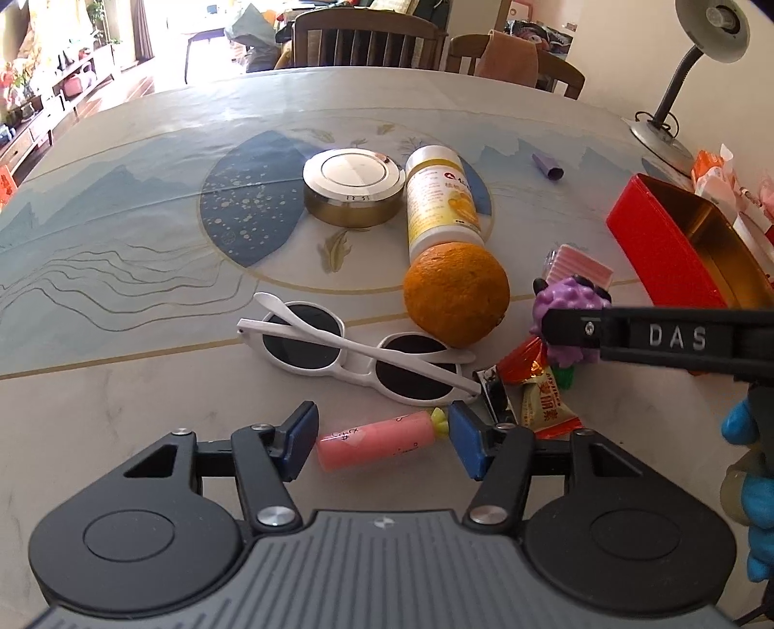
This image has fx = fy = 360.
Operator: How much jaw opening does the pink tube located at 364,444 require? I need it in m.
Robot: about 0.016 m
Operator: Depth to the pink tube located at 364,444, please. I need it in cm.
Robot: about 14.8 cm
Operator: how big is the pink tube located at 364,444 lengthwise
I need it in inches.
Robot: about 2.0 in
